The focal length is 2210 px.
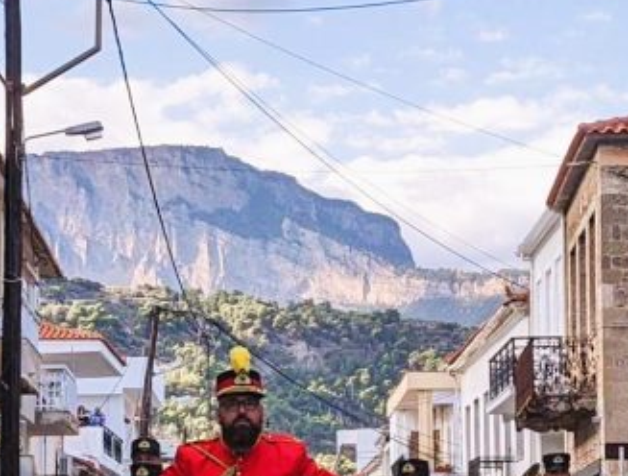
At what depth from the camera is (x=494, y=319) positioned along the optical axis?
193 ft

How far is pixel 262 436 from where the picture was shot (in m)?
10.2

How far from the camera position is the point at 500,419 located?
191 ft

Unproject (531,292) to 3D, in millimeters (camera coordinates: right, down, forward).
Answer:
(5213, 1319, 53255)

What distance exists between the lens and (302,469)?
10167 millimetres

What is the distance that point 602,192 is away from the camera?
132ft

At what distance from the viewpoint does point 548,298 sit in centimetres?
5006

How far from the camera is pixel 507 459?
55.3 metres

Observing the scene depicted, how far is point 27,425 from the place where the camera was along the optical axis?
4922cm

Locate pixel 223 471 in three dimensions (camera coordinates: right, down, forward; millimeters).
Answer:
(-413, 1069, 10086)

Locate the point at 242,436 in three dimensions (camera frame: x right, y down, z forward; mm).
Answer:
(-323, 903, 10009)

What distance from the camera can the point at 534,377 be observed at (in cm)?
4376
